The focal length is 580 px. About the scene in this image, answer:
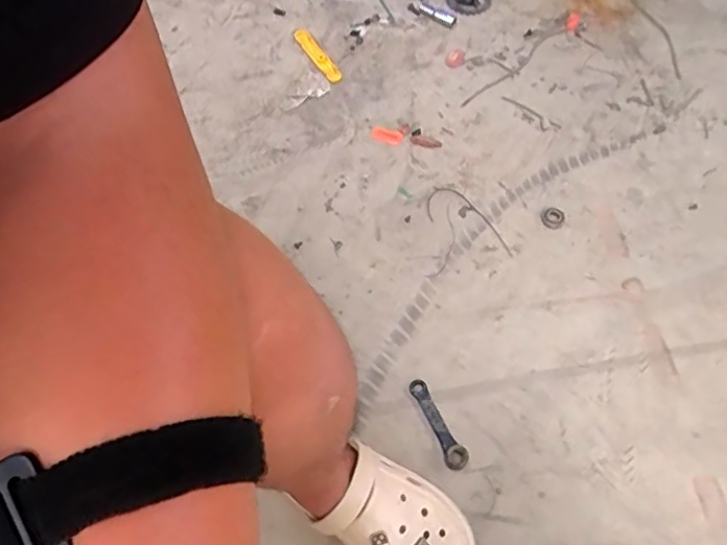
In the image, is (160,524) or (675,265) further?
(675,265)

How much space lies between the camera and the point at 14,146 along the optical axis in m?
0.20

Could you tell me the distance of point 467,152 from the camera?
3.158ft

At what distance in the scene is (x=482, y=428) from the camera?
0.76m

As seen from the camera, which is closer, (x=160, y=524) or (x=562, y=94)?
(x=160, y=524)

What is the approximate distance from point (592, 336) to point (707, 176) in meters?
0.35

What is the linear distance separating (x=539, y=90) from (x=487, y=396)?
1.823ft

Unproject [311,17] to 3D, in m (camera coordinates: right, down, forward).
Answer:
(-0.098, -0.484, 1.105)

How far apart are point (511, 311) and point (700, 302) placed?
0.27 meters

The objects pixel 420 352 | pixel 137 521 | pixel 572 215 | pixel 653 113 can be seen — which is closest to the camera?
pixel 137 521

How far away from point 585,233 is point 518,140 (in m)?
0.20

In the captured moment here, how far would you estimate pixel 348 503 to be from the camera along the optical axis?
24.86 inches

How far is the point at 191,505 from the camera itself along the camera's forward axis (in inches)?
6.90

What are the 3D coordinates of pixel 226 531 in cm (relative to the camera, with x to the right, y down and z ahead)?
(-4.3, 8.1, 18.3)

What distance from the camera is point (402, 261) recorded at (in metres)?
0.86

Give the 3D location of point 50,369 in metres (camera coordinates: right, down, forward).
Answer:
(-0.093, 0.029, 0.173)

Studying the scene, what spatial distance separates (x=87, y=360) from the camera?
174 millimetres

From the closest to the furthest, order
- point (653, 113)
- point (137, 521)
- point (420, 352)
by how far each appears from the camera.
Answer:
point (137, 521) < point (420, 352) < point (653, 113)

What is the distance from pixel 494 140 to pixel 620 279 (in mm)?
302

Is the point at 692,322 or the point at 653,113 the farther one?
the point at 653,113

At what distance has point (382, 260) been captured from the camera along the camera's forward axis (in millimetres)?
865

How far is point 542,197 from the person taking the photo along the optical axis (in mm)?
916

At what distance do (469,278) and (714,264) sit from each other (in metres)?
0.37
